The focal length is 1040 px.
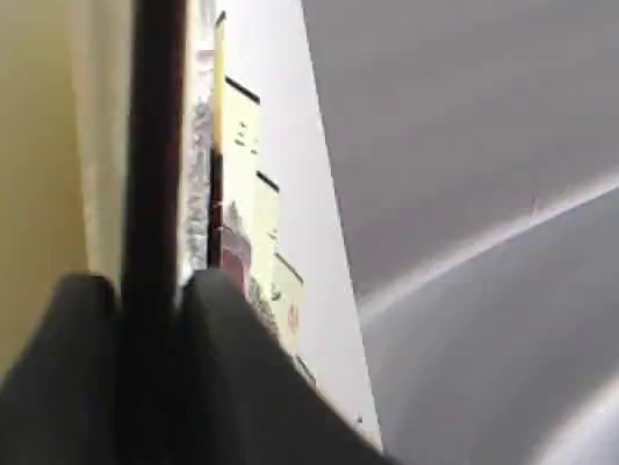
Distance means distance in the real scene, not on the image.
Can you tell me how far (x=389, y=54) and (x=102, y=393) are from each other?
1184mm

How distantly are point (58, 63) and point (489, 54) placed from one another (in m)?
0.992

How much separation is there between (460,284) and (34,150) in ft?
3.836

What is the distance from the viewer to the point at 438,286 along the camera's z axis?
56.20 inches

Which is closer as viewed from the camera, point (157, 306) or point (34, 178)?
point (157, 306)

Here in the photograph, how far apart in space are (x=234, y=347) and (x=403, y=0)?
1.144 metres

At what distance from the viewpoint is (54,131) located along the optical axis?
291mm

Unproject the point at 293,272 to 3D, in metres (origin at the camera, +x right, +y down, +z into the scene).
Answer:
(-0.008, 0.019, 0.506)

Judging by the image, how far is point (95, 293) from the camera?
10.9 cm

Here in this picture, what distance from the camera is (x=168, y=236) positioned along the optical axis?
109 millimetres

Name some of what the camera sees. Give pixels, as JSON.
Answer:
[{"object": "thin dark guard", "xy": [163, 35]}]

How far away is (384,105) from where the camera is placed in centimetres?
128.6

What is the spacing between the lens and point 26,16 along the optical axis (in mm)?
276

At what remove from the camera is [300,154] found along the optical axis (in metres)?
0.516

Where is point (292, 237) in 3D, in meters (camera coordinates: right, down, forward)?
(-0.008, 0.003, 0.505)

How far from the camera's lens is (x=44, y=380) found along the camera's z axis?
90 millimetres

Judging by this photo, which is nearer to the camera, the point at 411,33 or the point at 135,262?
the point at 135,262

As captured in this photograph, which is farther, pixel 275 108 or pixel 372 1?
pixel 372 1
